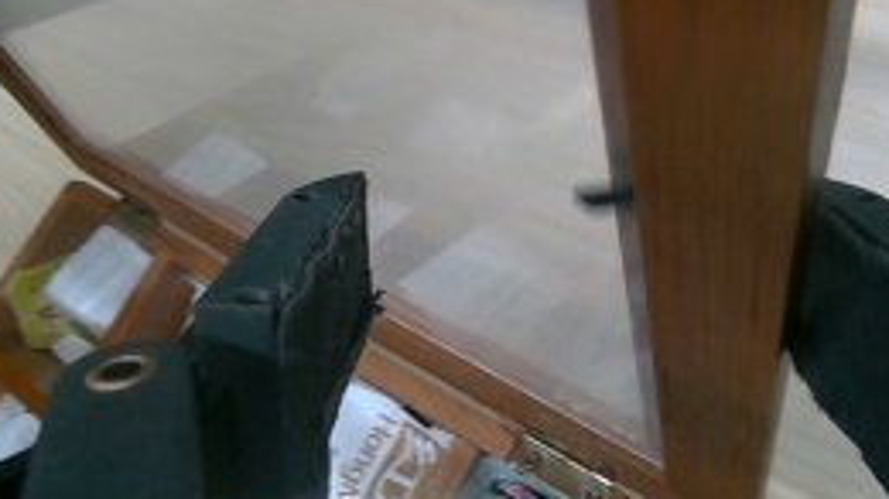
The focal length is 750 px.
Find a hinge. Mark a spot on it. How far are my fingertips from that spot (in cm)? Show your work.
Where the fingertips would meet: at (566, 217), depth ≈ 11.2 cm
Hinge: at (576, 476), depth ≈ 17.0 cm
Ahead = object depth - fingertip depth = 17.0 - 11.2 = 5.8 cm
Right of the fingertips ≈ 0.7 cm
Down from the fingertips ≈ 6.3 cm
Straight-line distance = √(ahead² + right² + down²) = √(5.8² + 0.7² + 6.3²) = 8.6 cm
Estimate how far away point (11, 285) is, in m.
0.26
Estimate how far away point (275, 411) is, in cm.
7.0
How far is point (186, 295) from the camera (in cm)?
24.8
